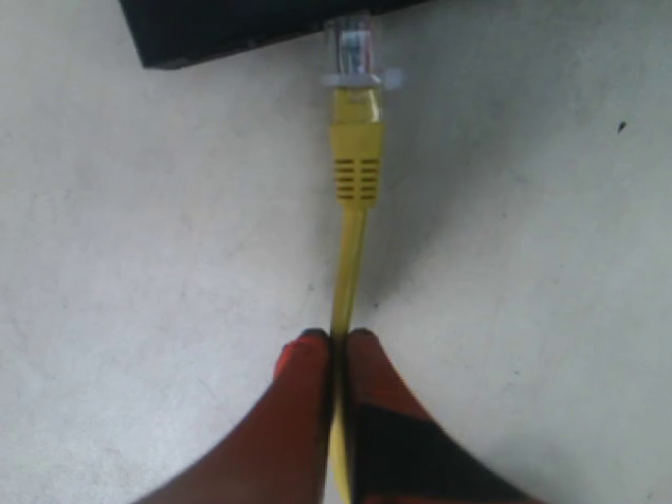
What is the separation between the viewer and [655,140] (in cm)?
13.3

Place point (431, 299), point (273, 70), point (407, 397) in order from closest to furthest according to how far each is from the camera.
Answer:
point (407, 397) < point (273, 70) < point (431, 299)

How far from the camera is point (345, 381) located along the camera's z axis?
10.1 centimetres

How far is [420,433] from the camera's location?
0.077 meters

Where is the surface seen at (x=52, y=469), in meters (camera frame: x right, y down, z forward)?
(-0.079, 0.060, 0.149)

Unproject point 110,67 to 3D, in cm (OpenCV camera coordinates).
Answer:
(-5.1, -4.2, 11.8)

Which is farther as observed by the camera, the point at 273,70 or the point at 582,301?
the point at 582,301

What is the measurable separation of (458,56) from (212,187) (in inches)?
2.66

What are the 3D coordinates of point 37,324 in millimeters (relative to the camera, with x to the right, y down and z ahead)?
(-76, 18, 135)

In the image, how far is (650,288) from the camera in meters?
0.146

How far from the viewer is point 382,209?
0.437ft

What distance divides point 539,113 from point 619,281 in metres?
0.053

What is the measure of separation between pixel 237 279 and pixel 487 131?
0.241ft

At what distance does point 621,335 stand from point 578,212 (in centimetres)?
4.0

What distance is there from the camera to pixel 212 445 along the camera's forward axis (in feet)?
0.493

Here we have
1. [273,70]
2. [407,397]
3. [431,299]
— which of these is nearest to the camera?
[407,397]

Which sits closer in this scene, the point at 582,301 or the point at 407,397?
the point at 407,397

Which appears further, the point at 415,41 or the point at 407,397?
the point at 415,41

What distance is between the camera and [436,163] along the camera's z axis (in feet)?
0.428

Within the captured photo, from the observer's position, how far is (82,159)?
124 mm

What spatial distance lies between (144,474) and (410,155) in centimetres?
11.5

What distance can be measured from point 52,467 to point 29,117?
0.313 feet

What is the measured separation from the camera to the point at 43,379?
140mm
